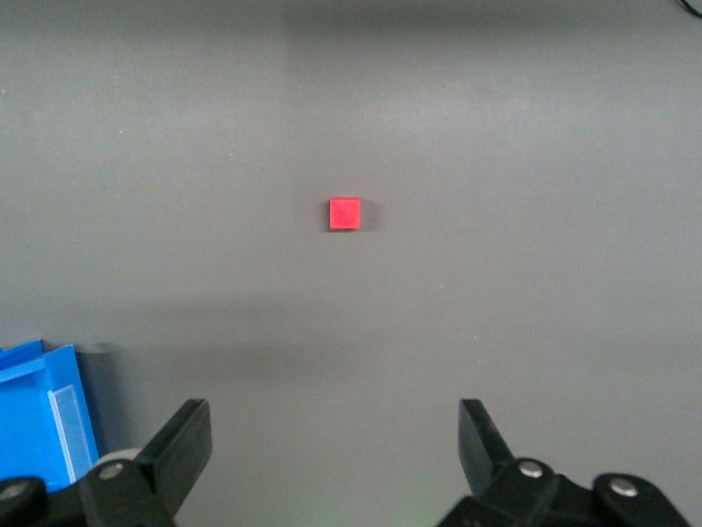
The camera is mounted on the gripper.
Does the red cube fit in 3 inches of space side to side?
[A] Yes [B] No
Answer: [A]
